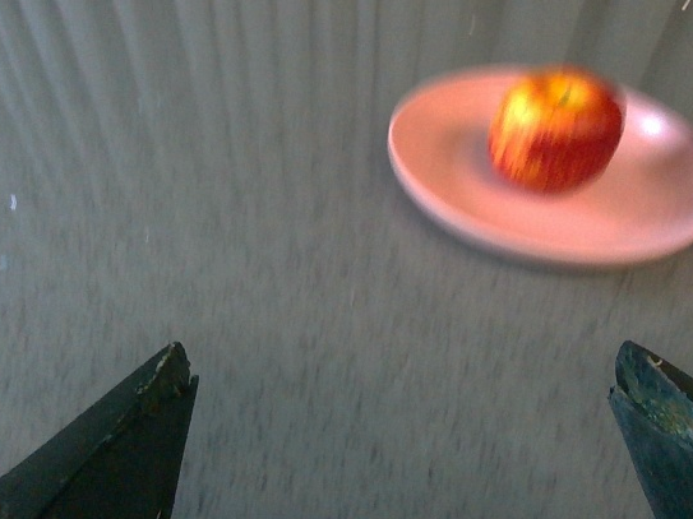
Input: The plate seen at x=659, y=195 - right of the hand or not?
[1] Yes [2] No
Output: 1
Input: tcp to the plate along the approach axis, how far
[1] 43.9 centimeters [2] 20.3 centimeters
Output: 2
Input: Relative to my fingertips, how far to the side is the apple?
[1] left by 10.1 centimeters [2] right by 10.1 centimeters
Output: 2
Input: Estimate how much forward motion is left before the fingertips come level with the apple.
[1] 4.9 centimeters [2] 18.3 centimeters [3] 9.5 centimeters
Output: 2
